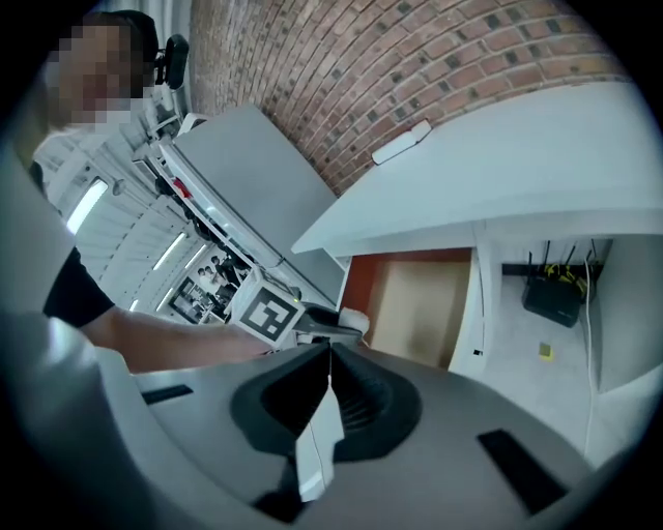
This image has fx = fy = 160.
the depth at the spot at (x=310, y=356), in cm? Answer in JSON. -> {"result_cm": 8.5}
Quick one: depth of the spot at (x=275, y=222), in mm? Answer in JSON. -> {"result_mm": 697}
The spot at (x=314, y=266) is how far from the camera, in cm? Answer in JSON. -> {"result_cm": 81.6}
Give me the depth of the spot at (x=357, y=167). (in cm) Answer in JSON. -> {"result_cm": 71.8}
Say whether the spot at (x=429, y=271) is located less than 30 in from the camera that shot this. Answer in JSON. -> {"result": true}
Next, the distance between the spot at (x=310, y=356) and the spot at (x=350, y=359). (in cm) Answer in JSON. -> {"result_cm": 2.4}
